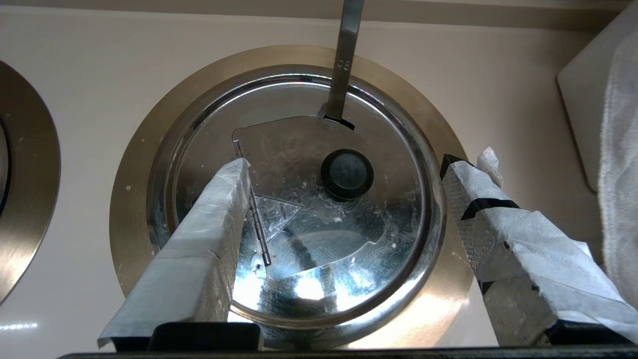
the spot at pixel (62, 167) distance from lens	260 mm
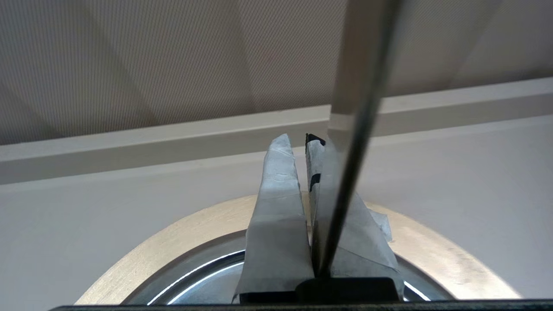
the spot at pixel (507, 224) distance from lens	179 mm
